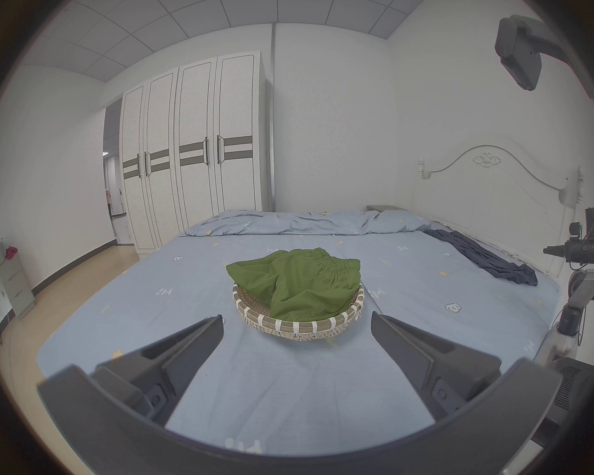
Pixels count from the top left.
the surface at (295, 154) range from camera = 5.6 ft
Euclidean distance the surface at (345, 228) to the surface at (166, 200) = 5.2 ft
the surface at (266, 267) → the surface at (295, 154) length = 5.4 ft
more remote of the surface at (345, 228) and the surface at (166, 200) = the surface at (166, 200)
